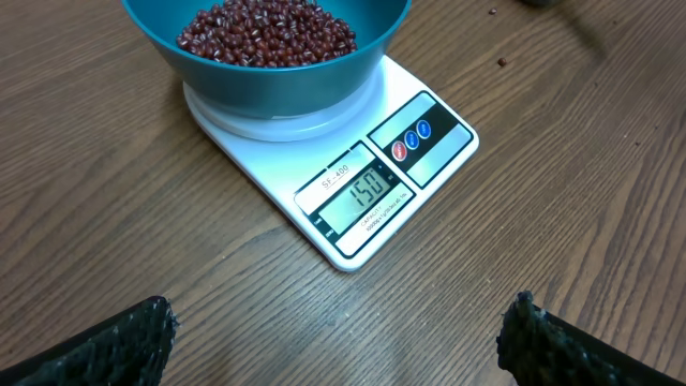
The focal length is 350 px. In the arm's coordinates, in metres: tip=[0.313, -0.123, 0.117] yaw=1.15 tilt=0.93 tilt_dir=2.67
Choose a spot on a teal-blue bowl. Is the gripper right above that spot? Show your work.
Teal-blue bowl: at (263, 92)
Spot straight below the gripper: (327, 347)
Gap right in the image ≈ -0.041 m
Gap up in the image ≈ 0.118 m
Image right, in the arm's axes = (cos(yaw), sin(yaw)) = (cos(1.15), sin(1.15)) = (0.408, 0.913)
Image up, in the arm's axes = (-sin(yaw), cos(yaw)) = (-0.913, 0.408)
Move = gap right · image right + gap up · image up = -0.041 · (0.408, 0.913) + 0.118 · (-0.913, 0.408) = (-0.124, 0.011) m
Target = tip + move = (0.313, -0.123) + (-0.124, 0.011) = (0.189, -0.112) m
Distance to move = √((-0.124)² + 0.011²) = 0.124 m
Lined up (within 0.02 m)? 0.124 ≥ 0.02, so no
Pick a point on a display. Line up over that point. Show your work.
Display: at (358, 196)
Spot straight below the gripper: (327, 347)
Gap right in the image ≈ 0.017 m
Gap up in the image ≈ 0.092 m
Image right, in the arm's axes = (cos(yaw), sin(yaw)) = (cos(1.15), sin(1.15)) = (0.408, 0.913)
Image up, in the arm's axes = (-sin(yaw), cos(yaw)) = (-0.913, 0.408)
Move = gap right · image right + gap up · image up = 0.017 · (0.408, 0.913) + 0.092 · (-0.913, 0.408) = (-0.077, 0.053) m
Target = tip + move = (0.313, -0.123) + (-0.077, 0.053) = (0.236, -0.070) m
Distance to move = √((-0.077)² + 0.053²) = 0.093 m
Lined up before the move (within 0.02 m)? 0.093 ≥ 0.02, so no
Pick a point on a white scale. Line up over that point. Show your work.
White scale: at (351, 162)
Spot straight below the gripper: (327, 347)
Gap right in the image ≈ 0.011 m
Gap up in the image ≈ 0.117 m
Image right, in the arm's axes = (cos(yaw), sin(yaw)) = (cos(1.15), sin(1.15)) = (0.408, 0.913)
Image up, in the arm's axes = (-sin(yaw), cos(yaw)) = (-0.913, 0.408)
Move = gap right · image right + gap up · image up = 0.011 · (0.408, 0.913) + 0.117 · (-0.913, 0.408) = (-0.102, 0.058) m
Target = tip + move = (0.313, -0.123) + (-0.102, 0.058) = (0.211, -0.065) m
Distance to move = √((-0.102)² + 0.058²) = 0.117 m
Lined up before the move (within 0.02 m)? 0.117 ≥ 0.02, so no
